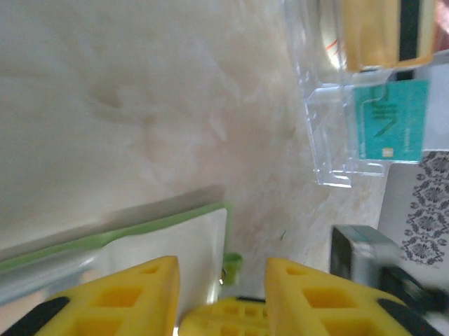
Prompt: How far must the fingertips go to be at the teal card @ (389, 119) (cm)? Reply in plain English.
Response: Around 22.6 cm, I'd say.

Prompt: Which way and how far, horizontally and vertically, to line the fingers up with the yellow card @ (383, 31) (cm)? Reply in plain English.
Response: Just 11.4 cm right and 7.5 cm up.

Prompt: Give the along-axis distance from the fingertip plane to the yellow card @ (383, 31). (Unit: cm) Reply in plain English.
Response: Still 14.9 cm.

